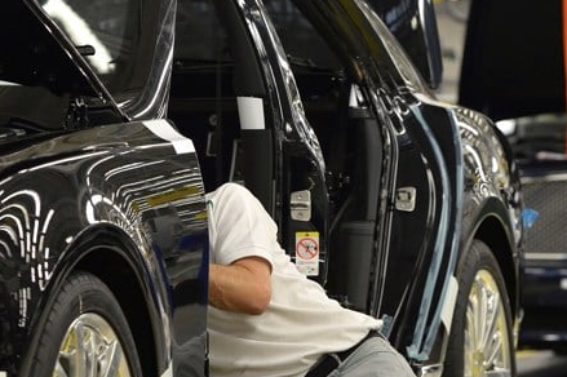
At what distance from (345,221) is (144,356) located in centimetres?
147

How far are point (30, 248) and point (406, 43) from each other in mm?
3227

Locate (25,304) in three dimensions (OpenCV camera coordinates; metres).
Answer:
(-0.46, 0.21, 4.03)

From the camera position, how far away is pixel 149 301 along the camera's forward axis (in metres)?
4.56

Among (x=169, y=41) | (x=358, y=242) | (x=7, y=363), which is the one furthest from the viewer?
(x=358, y=242)

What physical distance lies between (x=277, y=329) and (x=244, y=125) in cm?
56

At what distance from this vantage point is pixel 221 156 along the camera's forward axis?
229 inches

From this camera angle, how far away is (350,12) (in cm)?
635

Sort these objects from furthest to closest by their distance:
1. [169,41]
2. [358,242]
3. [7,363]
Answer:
[358,242]
[169,41]
[7,363]

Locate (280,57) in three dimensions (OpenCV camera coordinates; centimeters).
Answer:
(-1, -33, 570)

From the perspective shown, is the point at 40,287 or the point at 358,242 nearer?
the point at 40,287

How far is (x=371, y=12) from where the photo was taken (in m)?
6.51

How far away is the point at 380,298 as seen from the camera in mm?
6018

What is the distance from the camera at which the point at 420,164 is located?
246 inches

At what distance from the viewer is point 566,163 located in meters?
10.3

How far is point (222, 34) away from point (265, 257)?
3.79 feet

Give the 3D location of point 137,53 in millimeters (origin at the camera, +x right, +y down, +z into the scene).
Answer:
(-325, -301, 5049)

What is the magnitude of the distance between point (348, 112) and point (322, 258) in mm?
548

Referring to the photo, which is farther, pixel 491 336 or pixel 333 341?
pixel 491 336

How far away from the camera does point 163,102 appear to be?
498cm

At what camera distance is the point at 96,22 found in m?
5.17

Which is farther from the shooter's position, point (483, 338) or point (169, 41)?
point (483, 338)

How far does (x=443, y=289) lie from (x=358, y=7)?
85cm
